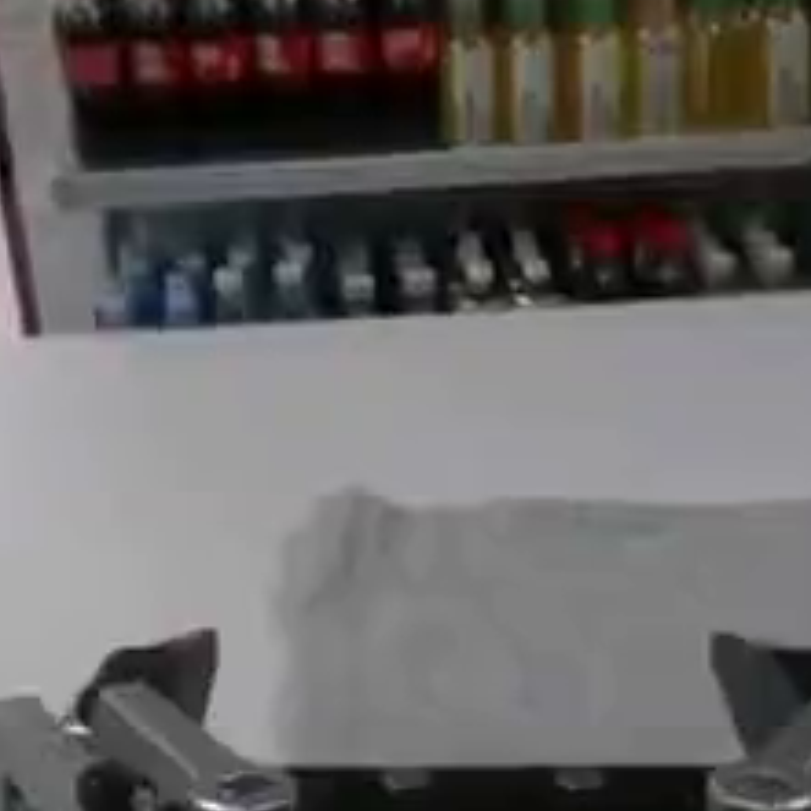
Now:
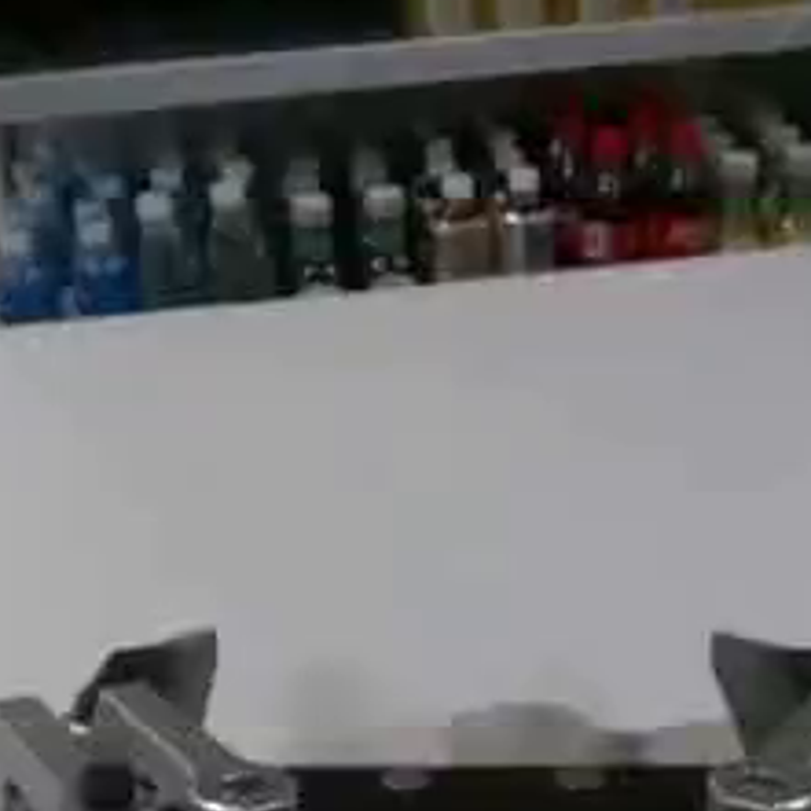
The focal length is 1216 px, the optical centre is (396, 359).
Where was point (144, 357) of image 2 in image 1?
[196, 352]
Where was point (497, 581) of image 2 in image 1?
[371, 460]
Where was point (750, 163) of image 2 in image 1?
[730, 261]
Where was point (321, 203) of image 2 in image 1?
[366, 282]
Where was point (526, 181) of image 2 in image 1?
[539, 269]
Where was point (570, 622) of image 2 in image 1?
[403, 477]
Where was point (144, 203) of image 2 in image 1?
[221, 277]
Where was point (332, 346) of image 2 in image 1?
[312, 350]
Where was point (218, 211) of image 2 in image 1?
[281, 285]
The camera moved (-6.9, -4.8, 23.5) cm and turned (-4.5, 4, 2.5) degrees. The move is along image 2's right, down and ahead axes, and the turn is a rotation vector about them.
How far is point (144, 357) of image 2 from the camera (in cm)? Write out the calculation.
Match in image 1: (196, 352)
Lens distortion: small
Corrected for the turn = (196, 352) rotated by (4.5, -4, -2.5) degrees = (105, 266)
Parallax in y = 266 - 357 = -91 px
Pixels from centre = 266 - 359 = -93 px
Depth = (focal length * move down - pixels from centre * move ahead) / parallax = (1216 * (-4.8) - (-93) * 23.5) / (-91) = (-5836.8 - (-2185.5)) / (-91) = -3651.3 / (-91) = 40.1 cm
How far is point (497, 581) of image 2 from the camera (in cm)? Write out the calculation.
Match in image 1: (371, 460)
Lens distortion: small
Corrected for the turn = (371, 460) rotated by (4.5, -4, -2.5) degrees = (288, 367)
Parallax in y = 367 - 581 = -214 px
Pixels from centre = 367 - 359 = 8 px
Depth = (focal length * move down - pixels from centre * move ahead) / parallax = (1216 * (-4.8) - 8 * 23.5) / (-214) = (-5836.8 - 188) / (-214) = -6024.8 / (-214) = 28.2 cm
